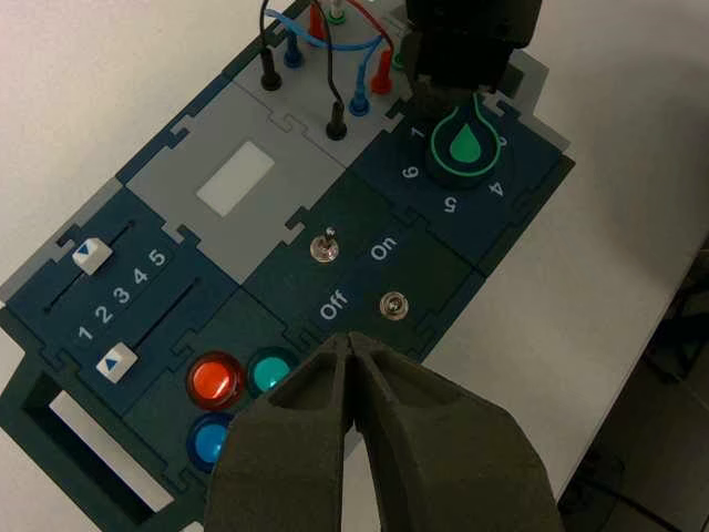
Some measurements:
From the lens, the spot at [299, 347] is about 27 centimeters away.
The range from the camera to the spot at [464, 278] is 29 centimeters.
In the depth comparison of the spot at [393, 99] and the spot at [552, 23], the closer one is the spot at [393, 99].
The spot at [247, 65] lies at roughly 31 centimeters from the camera.
